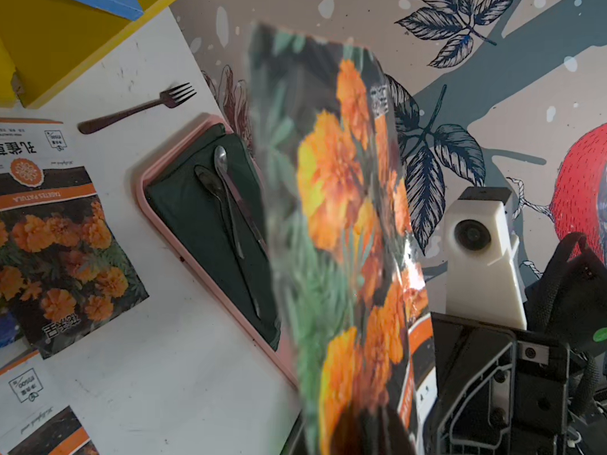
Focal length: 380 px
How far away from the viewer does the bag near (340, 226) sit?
The camera is 85 millimetres from the bag near (340, 226).
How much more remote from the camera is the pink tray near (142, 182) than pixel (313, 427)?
Around 375 millimetres, I think.
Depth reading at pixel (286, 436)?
Roughly 489 millimetres from the viewpoint.
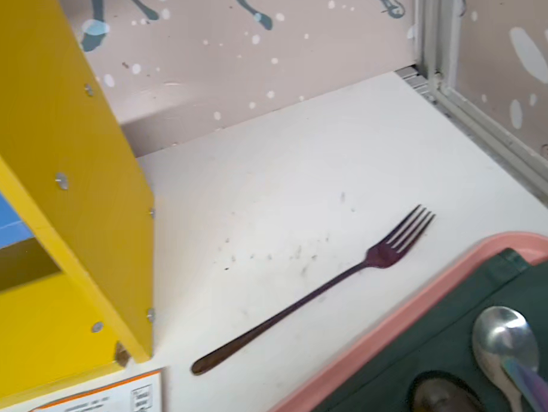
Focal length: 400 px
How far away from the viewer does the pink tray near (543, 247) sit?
The camera is 293 millimetres from the pink tray near (543, 247).
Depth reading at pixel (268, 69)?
Roughly 556 millimetres from the viewpoint.
